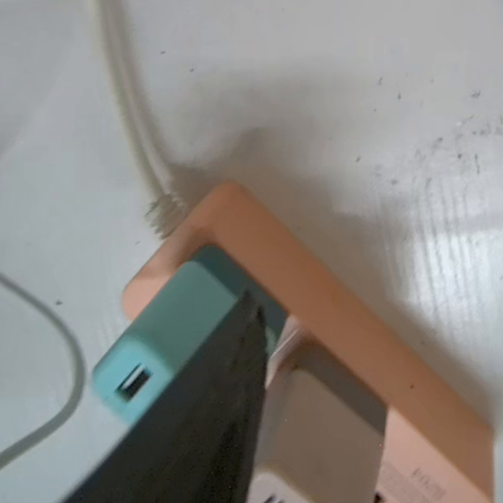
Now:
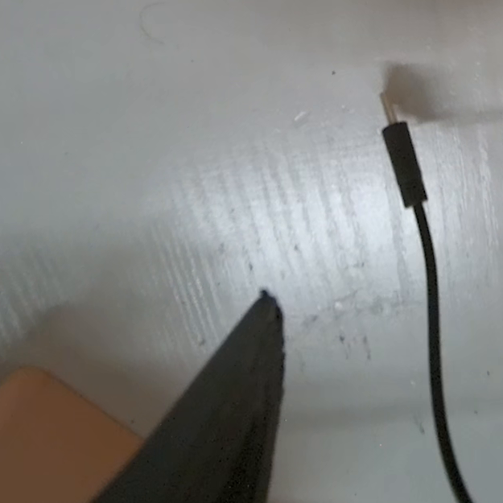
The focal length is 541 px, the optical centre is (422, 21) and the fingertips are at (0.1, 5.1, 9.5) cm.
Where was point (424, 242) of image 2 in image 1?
out of view
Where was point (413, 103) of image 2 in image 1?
out of view
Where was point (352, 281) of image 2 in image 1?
[471, 107]
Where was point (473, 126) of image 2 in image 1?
out of view
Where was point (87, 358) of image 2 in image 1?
[272, 172]
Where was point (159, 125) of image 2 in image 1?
out of view
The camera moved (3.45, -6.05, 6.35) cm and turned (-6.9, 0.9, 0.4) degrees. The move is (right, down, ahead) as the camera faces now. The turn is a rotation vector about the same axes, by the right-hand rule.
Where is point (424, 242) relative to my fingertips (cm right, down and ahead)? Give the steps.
Match in image 1: out of view, so can't triangulate
Depth ≈ 14.3 cm
Right of the camera ≈ 0.0 cm
Down from the camera ≈ 5.5 cm
From the fingertips = (right, down, depth) − fingertips = (0.0, 5.5, 14.3) − (0.1, 5.1, 9.5) = (-0.1, 0.4, 4.8) cm
Between the fingers? no
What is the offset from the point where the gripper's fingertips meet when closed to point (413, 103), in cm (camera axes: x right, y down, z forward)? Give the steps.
Match in image 1: out of view, so can't triangulate
Depth ≈ 13.3 cm
Right of the camera = (x − centre x) × depth / focal length = (413 − 422) × 13.3 / 541 = -0.2 cm
Down from the camera = (y − centre y) × depth / focal length = (103 − 21) × 13.3 / 541 = 2.0 cm
From the fingertips = (right, down, depth) − fingertips = (-0.2, 2.0, 13.3) − (0.1, 5.1, 9.5) = (-0.3, -3.1, 3.8) cm
Between the fingers? no
